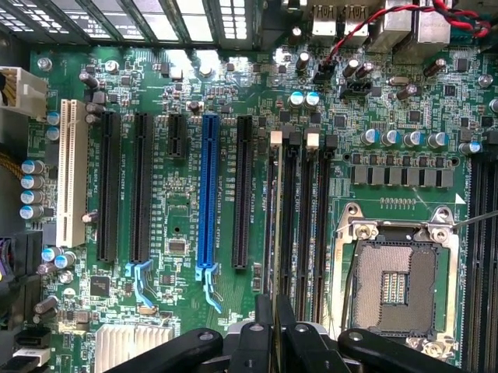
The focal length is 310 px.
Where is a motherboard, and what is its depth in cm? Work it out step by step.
Location: (206, 180)
Edge pixels: (23, 210), (468, 207)
Apparent span = √((468 - 23)² + (210 - 207)²) = 445 px
Real span ≈ 27.0 cm
Distance from the camera = focal length · real span / apparent span = 310 · 27.0 / 445 = 18.8 cm
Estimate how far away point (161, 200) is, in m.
0.190
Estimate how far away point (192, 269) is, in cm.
19.0
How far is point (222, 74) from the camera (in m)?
0.189
